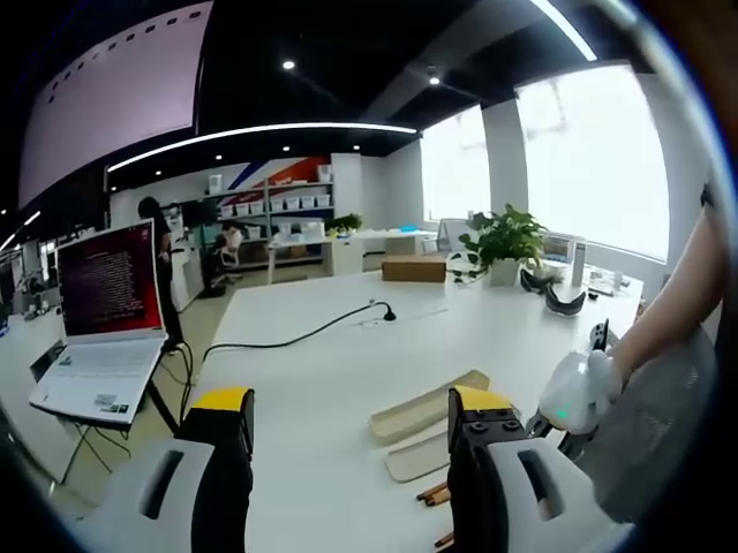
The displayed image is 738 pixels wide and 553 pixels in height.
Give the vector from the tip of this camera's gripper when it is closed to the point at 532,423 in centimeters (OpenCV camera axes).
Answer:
(20.4, 12.0, 7.5)

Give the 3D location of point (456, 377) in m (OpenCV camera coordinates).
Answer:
(0.192, 0.199, 0.446)

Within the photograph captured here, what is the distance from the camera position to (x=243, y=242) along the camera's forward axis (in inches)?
211.81

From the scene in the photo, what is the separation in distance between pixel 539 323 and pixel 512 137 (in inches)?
122.57

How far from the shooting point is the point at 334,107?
11.845ft

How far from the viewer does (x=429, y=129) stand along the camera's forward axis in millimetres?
4240

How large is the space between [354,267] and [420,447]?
309.4 cm

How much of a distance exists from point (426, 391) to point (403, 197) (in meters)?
5.719

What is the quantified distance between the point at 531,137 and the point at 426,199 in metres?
2.741

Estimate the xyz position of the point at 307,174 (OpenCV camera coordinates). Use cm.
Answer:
(-142.1, -272.6, 577.9)

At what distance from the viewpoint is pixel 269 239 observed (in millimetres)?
5479

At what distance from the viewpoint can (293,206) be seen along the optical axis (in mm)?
5553

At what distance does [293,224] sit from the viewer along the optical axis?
5.540 m

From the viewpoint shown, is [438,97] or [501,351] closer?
[501,351]

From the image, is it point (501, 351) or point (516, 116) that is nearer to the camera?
point (501, 351)

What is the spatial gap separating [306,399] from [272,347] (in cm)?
23.5

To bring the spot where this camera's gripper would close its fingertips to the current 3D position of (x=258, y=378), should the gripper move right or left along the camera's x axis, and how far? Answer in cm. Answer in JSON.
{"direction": "left", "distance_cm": 22.1}

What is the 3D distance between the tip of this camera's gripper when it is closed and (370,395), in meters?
0.336

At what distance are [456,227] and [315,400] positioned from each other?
7.046 feet

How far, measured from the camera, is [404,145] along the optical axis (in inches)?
208.89

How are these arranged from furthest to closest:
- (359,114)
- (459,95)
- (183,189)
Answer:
1. (183,189)
2. (359,114)
3. (459,95)

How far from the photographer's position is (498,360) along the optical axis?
18.78 inches

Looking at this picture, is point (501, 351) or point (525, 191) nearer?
point (501, 351)

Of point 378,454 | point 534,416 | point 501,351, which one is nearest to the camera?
point 534,416

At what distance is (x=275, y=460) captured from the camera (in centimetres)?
26.7

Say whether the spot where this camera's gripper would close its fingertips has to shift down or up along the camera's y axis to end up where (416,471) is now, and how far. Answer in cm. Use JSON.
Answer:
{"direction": "down", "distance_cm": 20.7}

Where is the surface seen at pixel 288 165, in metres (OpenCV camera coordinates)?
(-1.901, -2.971, 5.622)
